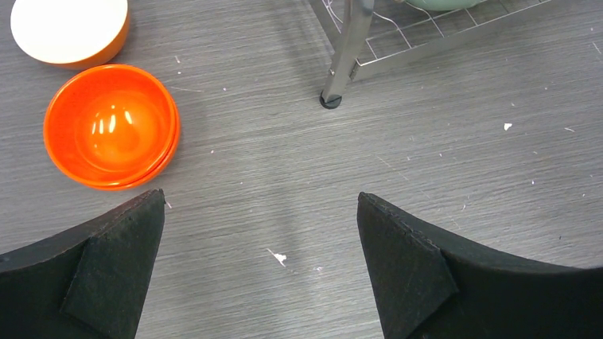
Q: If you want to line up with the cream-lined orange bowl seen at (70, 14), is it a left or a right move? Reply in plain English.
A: For alignment with the cream-lined orange bowl seen at (70, 14), the direction of travel is left.
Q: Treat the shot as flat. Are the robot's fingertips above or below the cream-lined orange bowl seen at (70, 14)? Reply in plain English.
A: In the shot, the robot's fingertips are below the cream-lined orange bowl seen at (70, 14).
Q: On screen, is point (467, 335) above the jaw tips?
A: No.
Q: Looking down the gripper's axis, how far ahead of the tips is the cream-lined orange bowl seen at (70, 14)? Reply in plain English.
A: The remaining forward travel before the fingers are even with the cream-lined orange bowl seen at (70, 14) is 257 mm.
